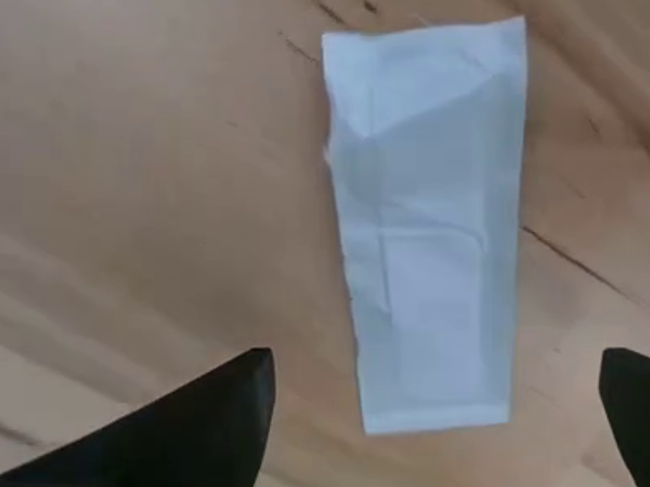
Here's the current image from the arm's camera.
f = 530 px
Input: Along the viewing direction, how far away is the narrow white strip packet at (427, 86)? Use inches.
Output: 3.4 in.
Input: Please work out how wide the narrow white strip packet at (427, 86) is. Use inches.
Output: 1.3 in.
